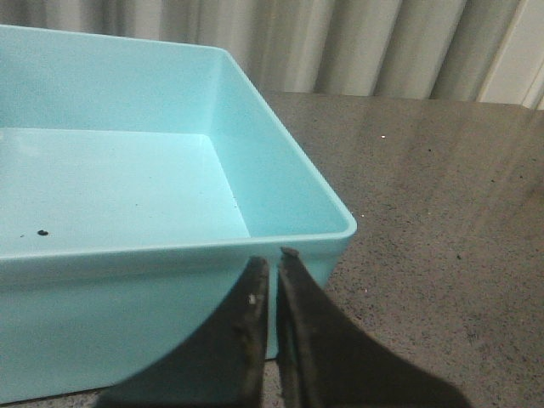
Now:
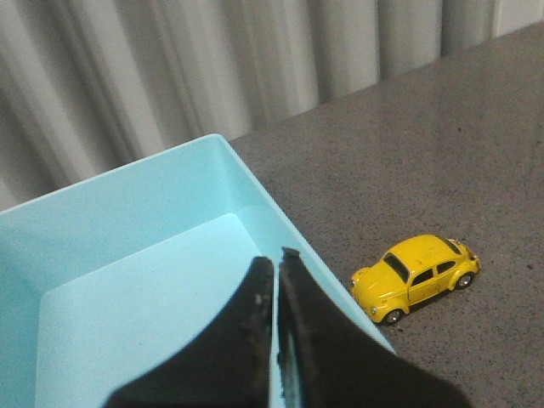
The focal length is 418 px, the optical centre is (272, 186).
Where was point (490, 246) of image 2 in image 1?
[429, 233]
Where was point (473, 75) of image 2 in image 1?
[452, 120]
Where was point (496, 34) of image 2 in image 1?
[480, 100]
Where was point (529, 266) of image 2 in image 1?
[458, 257]
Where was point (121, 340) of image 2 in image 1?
[61, 188]
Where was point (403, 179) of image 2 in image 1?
[370, 166]
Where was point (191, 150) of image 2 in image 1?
[194, 53]
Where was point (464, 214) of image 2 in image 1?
[414, 206]
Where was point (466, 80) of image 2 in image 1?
[445, 121]
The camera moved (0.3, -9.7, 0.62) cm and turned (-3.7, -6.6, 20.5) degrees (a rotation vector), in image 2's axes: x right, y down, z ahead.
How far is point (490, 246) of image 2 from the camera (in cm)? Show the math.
In image 1: (429, 233)
Lens distortion: small
Corrected for the turn = (429, 233) rotated by (3.7, 6.6, -20.5) degrees = (488, 138)
Disparity in y = 138 − 246 = -108 px
Pixels from centre = 138 − 186 = -48 px
Depth = (focal length × move down − pixels from centre × move ahead) / disparity = (418 × (-9.7) − (-48) × 0.62) / (-108) = (-4054.6 − (-29.76)) / (-108) = -4024.84 / (-108) = 37.3 cm
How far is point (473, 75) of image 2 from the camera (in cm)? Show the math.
In image 1: (452, 120)
Lens distortion: small
Corrected for the turn = (452, 120) rotated by (3.7, 6.6, -20.5) degrees = (472, 16)
Disparity in y = 16 − 75 = -59 px
Pixels from centre = 16 − 186 = -170 px
Depth = (focal length × move down − pixels from centre × move ahead) / disparity = (418 × (-9.7) − (-170) × 0.62) / (-59) = (-4054.6 − (-105.4)) / (-59) = -3949.2 / (-59) = 66.9 cm
